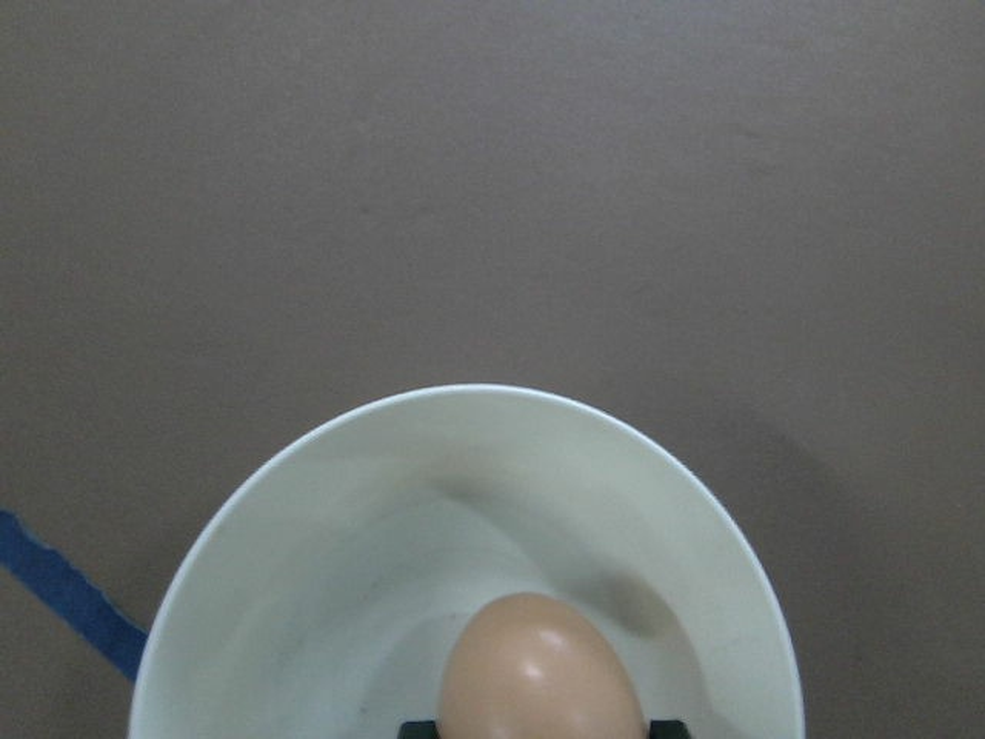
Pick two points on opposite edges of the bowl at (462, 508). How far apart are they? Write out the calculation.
Real size ≈ 11.4 cm
Edges: (183, 562), (757, 562)
Apparent size = 757 - 183 = 574 px
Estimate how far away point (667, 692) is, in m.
0.17
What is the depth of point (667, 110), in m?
0.23
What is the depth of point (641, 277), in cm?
20.8
